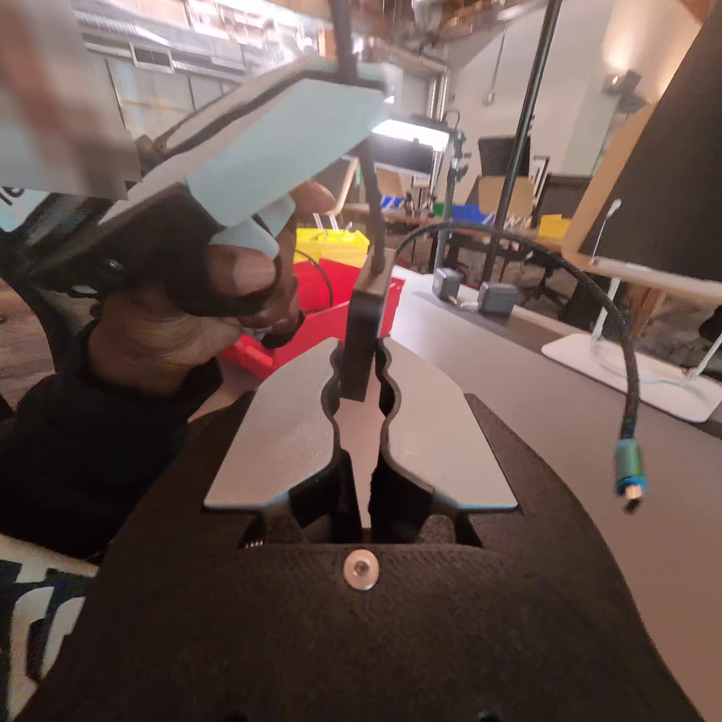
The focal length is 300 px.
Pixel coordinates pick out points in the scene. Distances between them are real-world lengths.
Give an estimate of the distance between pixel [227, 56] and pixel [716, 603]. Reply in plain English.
Pixel [227, 56] and pixel [716, 603] are 709 cm apart.
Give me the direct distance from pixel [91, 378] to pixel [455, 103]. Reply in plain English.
The distance separating pixel [91, 378] and pixel [455, 103] is roughly 657 cm.
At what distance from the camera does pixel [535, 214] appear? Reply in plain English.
The camera is separated from pixel [535, 214] by 253 cm.
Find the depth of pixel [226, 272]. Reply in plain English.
Pixel [226, 272] sits 10 cm from the camera.
